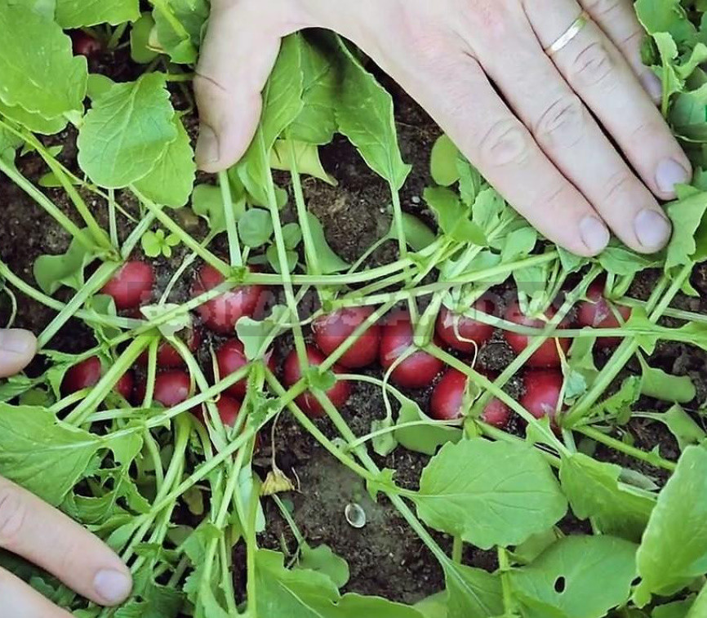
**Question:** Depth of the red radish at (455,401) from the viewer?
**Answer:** around 21.0 inches

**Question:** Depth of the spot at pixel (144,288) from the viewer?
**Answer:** around 21.7 inches

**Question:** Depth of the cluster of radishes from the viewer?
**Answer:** around 21.1 inches

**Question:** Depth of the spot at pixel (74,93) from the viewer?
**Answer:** around 19.1 inches

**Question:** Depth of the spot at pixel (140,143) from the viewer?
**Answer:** around 19.1 inches

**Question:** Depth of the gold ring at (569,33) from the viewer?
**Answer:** around 19.7 inches

